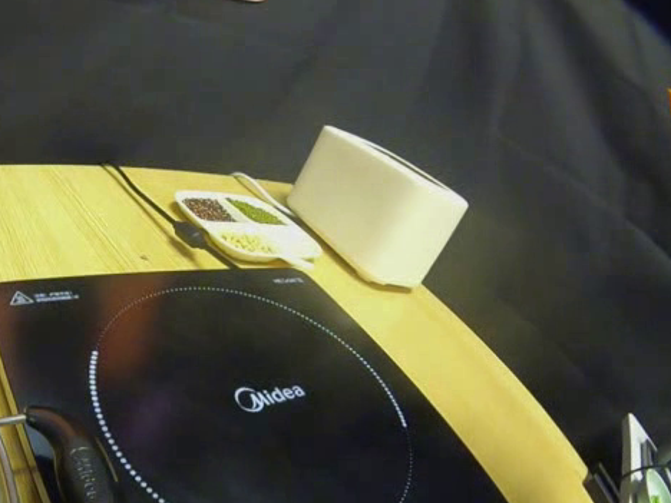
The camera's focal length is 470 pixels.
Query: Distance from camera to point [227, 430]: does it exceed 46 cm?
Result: no
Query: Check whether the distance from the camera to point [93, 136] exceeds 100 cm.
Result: no
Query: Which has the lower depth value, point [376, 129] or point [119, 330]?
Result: point [119, 330]
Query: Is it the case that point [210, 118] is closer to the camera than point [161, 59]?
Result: no
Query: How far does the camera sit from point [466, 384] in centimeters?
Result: around 49.7 cm
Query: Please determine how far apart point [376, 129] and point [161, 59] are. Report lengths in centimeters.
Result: around 50.3 cm
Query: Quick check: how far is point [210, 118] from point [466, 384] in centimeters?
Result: around 57.0 cm
